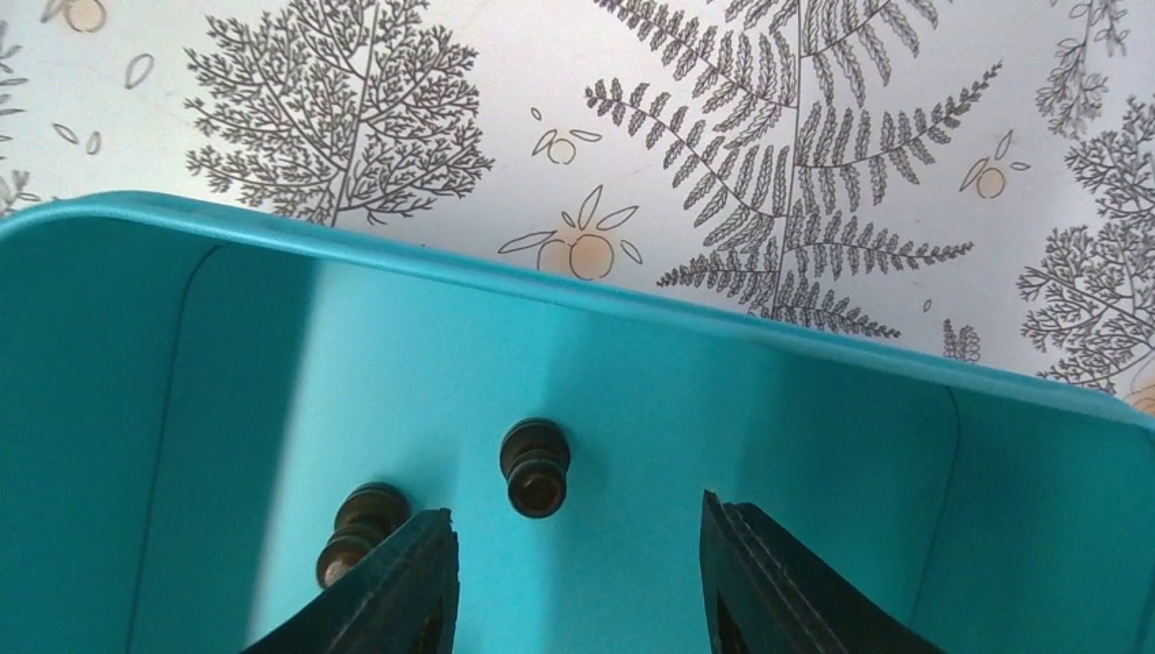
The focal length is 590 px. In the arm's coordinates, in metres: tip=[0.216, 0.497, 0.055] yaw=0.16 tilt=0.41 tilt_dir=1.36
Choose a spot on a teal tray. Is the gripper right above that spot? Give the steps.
Teal tray: pixel (258, 360)
Spot straight below the gripper: (569, 473)
Gap right in the image ≈ -0.067 m
Gap up in the image ≈ 0.026 m
Image right, in the arm's axes = (cos(yaw), sin(yaw)) = (cos(0.16), sin(0.16)) = (0.987, 0.159)
Image up, in the arm's axes = (-sin(yaw), cos(yaw)) = (-0.159, 0.987)
Move = gap right * image right + gap up * image up = -0.067 * (0.987, 0.159) + 0.026 * (-0.159, 0.987) = (-0.070, 0.015) m
Goal = tip + move = (0.216, 0.497) + (-0.070, 0.015) = (0.146, 0.512) m
Length of the move = sqrt((-0.070)^2 + 0.015^2) = 0.072 m
Lined up (within 0.02 m)? 0.072 >= 0.02, so no
